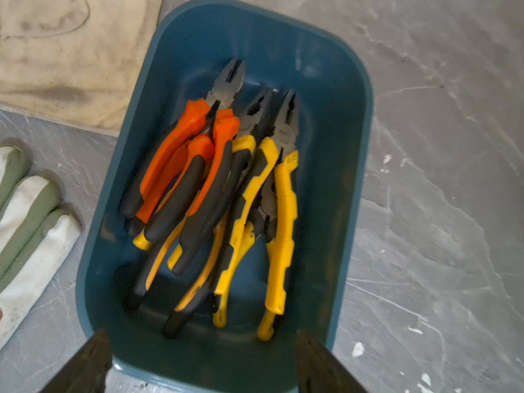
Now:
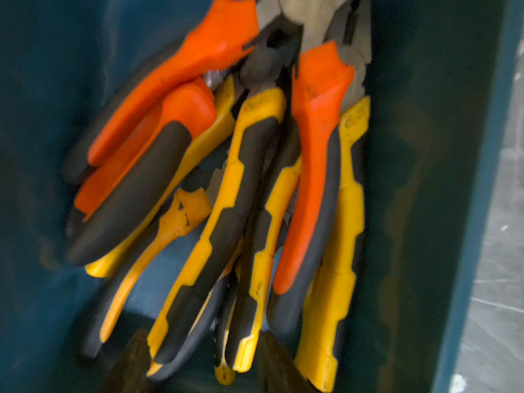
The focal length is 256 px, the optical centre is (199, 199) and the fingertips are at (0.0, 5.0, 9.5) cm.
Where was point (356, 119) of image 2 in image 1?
[292, 160]
